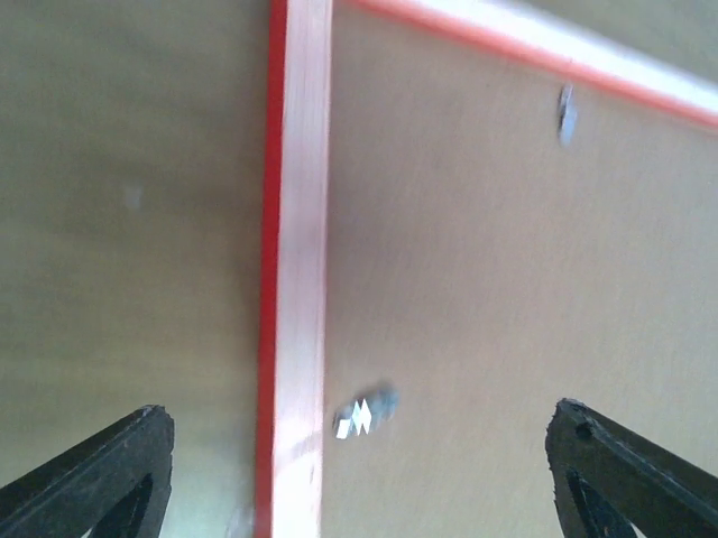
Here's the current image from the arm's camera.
(1) I need to know which of pixel (128,102) and pixel (550,155) is farther from the camera. Reply in plain English.
Solution: I'd go with pixel (550,155).
(2) Which of the two, pixel (509,367) or pixel (137,110), is further from the camera? Reply in plain English.
Solution: Pixel (509,367) is the farther one.
(3) In three-dimensional space, how far apart are pixel (626,200) and pixel (128,102)? (Unit: cm) Reply in plain English.
Solution: Roughly 23.3 cm in a straight line.
